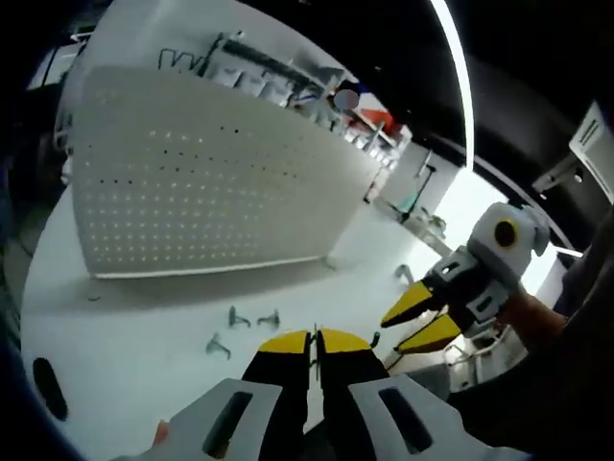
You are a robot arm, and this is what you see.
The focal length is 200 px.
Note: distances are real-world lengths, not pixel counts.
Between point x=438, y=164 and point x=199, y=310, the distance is 5887 mm.
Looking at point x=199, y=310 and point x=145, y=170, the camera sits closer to point x=145, y=170.
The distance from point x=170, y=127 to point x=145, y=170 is 74 mm.
